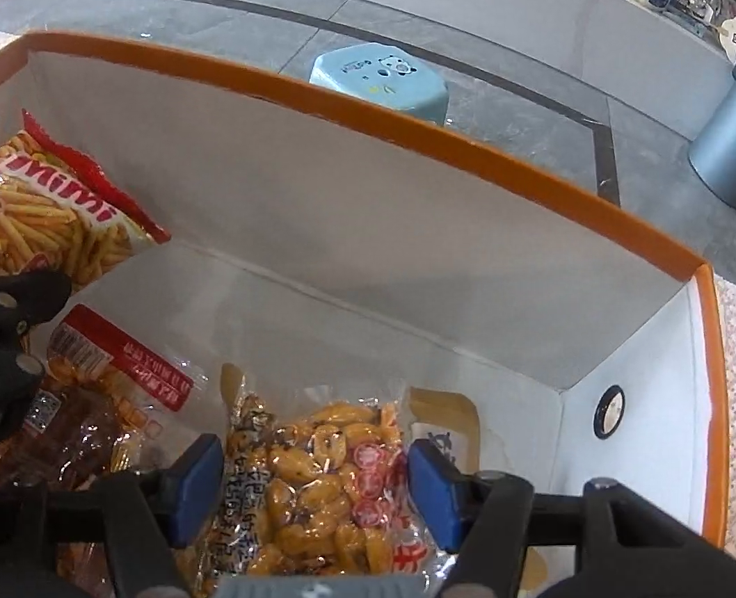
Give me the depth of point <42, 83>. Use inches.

Its depth is about 7.0 inches.

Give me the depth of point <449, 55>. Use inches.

Its depth is about 48.7 inches.

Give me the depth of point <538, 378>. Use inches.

Its depth is about 9.6 inches.

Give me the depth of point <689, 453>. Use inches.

Its depth is about 5.7 inches.

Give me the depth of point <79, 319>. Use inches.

Its depth is about 7.2 inches.

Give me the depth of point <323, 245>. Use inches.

Its depth is about 8.5 inches.

